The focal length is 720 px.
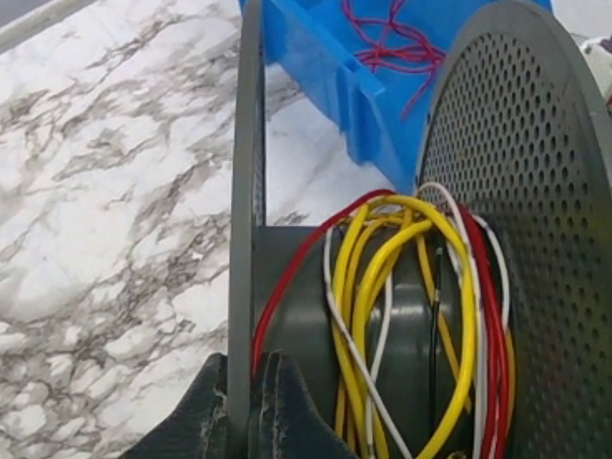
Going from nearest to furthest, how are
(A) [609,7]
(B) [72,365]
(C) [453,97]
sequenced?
1. (C) [453,97]
2. (B) [72,365]
3. (A) [609,7]

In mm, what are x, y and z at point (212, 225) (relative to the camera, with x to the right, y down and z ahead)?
(-75, -3, 576)

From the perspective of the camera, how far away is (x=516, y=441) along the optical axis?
0.498ft

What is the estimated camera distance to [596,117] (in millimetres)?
132

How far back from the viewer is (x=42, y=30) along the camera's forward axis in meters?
0.702

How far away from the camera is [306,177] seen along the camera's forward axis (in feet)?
1.937

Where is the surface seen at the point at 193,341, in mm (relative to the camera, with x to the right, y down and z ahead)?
(-83, 84, 529)

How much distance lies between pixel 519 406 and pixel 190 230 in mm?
447

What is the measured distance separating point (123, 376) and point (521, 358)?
0.416m

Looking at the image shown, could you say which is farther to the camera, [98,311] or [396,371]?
[98,311]

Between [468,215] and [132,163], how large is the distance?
0.479 m

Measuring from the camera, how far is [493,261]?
16.7 cm

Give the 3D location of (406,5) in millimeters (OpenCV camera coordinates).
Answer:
(89, -198, 657)

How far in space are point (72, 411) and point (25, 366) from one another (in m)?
0.054

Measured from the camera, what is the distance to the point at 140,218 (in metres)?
0.586

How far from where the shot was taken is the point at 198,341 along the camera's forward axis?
0.528 m

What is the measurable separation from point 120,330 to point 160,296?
3.9 cm

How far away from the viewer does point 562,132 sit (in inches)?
5.65

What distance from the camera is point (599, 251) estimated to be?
128 mm

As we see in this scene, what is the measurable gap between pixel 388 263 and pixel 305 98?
1.557 ft

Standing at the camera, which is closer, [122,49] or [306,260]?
[306,260]

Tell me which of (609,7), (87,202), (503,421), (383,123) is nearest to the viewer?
(503,421)

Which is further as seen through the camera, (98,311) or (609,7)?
(609,7)
